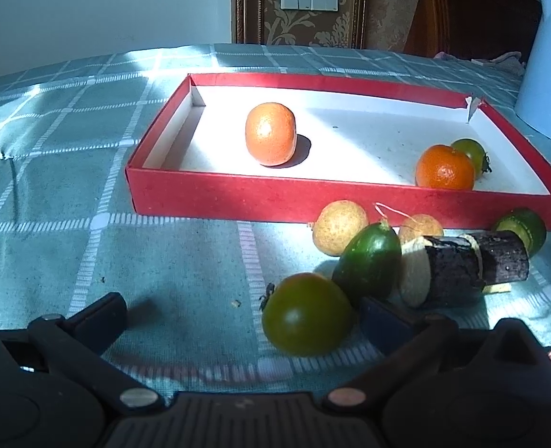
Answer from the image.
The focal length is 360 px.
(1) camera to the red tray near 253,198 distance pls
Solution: 195 millimetres
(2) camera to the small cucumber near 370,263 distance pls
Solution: 155 millimetres
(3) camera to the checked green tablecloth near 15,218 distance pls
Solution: 195 millimetres
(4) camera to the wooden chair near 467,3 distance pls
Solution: 963 millimetres
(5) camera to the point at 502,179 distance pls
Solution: 268 millimetres
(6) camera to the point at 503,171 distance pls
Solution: 278 millimetres
